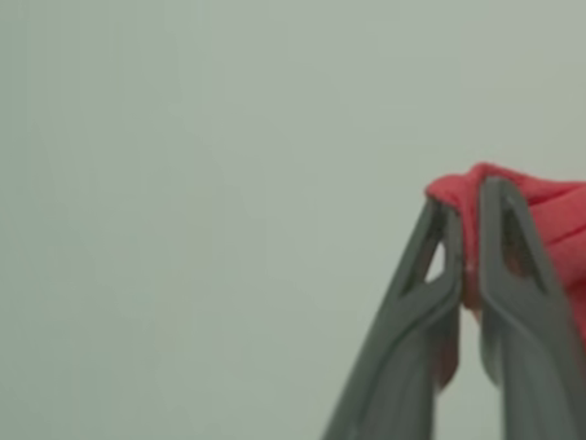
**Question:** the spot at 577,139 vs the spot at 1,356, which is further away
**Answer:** spot at 1,356

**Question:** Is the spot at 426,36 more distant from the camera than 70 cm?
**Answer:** Nope.

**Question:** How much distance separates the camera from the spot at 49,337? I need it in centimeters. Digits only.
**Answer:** 49.7

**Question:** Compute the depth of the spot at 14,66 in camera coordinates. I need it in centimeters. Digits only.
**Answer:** 49.8

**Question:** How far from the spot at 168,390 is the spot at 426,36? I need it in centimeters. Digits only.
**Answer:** 31.1

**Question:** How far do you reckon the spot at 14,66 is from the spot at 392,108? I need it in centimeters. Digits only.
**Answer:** 26.9

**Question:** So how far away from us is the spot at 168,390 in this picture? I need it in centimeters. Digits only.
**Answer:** 48.2

